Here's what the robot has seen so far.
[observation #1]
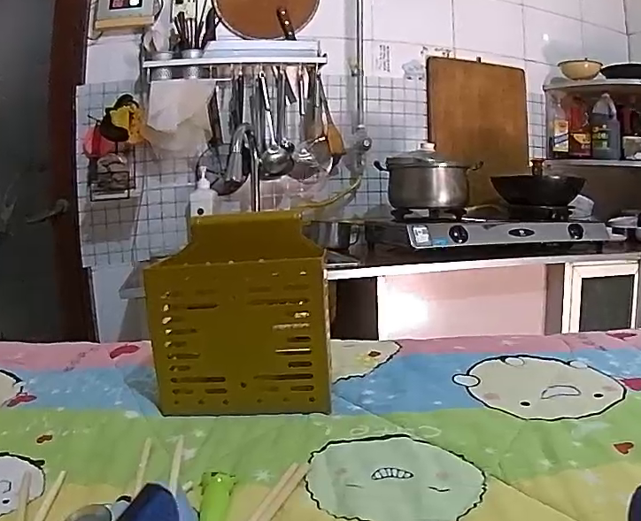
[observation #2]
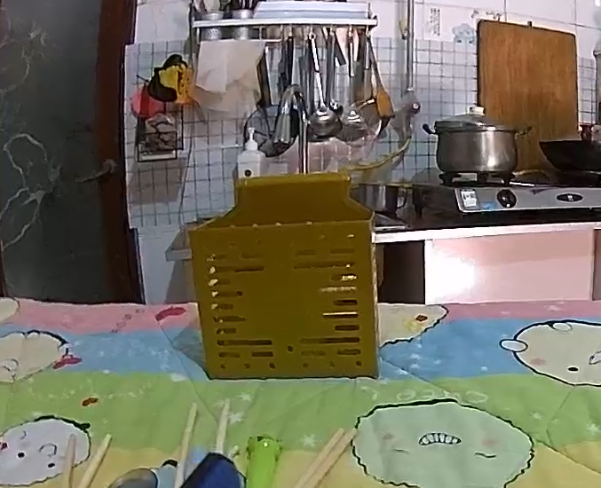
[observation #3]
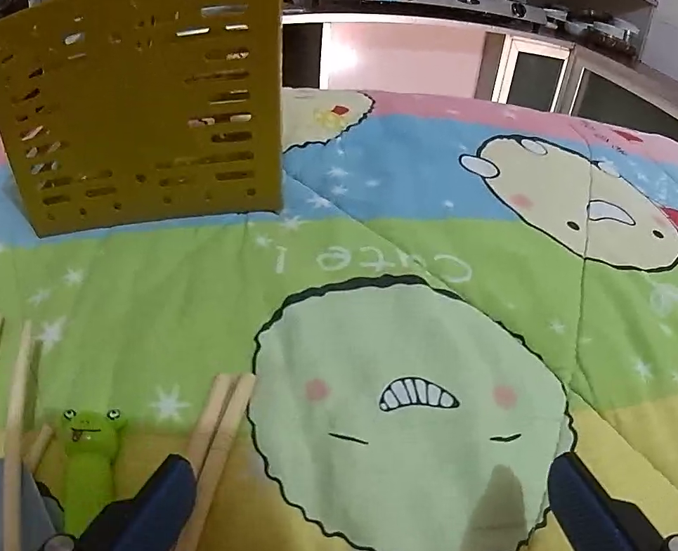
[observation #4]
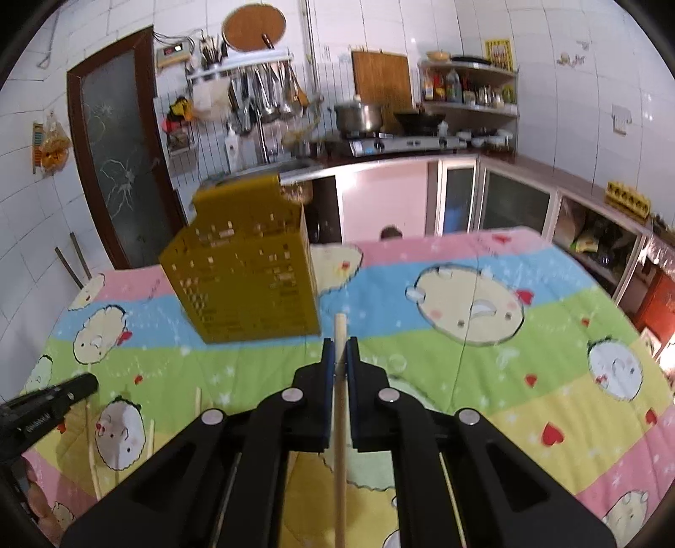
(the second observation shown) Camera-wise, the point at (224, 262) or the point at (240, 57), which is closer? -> The point at (224, 262).
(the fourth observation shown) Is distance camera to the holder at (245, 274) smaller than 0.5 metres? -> Yes.
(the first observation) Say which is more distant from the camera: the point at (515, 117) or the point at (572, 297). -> The point at (515, 117).
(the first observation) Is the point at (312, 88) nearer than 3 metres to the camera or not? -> Yes.
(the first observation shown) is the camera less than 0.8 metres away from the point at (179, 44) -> No.
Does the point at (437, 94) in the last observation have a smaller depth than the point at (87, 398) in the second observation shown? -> No.
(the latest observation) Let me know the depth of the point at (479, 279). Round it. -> About 0.3 metres.
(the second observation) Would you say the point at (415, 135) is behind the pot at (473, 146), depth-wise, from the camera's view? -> Yes.
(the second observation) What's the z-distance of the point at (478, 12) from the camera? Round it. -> About 1.8 metres.
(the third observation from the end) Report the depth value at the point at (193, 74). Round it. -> About 1.6 metres.
